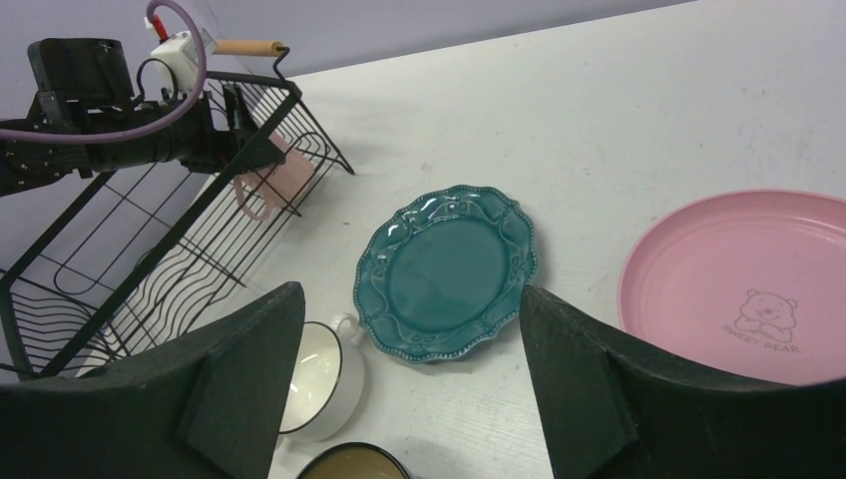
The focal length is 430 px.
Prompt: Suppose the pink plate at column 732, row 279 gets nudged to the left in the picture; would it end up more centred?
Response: yes

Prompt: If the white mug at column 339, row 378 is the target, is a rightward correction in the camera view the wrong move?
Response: yes

